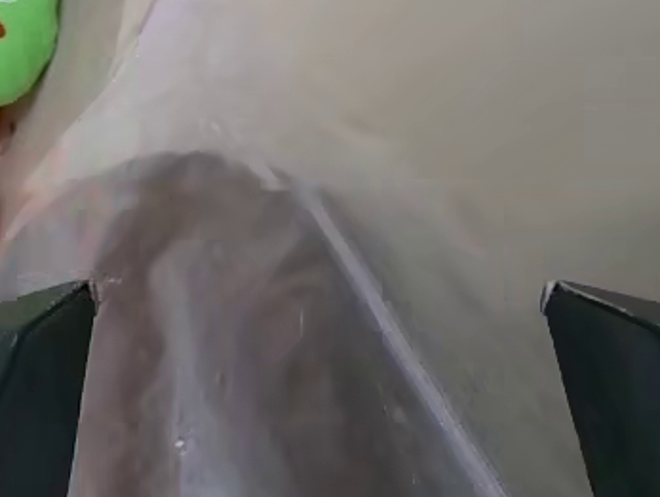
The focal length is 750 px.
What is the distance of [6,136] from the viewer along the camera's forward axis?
353 mm

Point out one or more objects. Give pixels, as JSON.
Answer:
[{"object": "cap", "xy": [223, 385]}]

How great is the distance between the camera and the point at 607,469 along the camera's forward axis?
0.085m

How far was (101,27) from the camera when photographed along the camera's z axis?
0.920 feet

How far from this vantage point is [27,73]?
326 millimetres

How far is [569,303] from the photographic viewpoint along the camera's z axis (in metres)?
0.097

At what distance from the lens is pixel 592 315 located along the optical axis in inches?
3.64
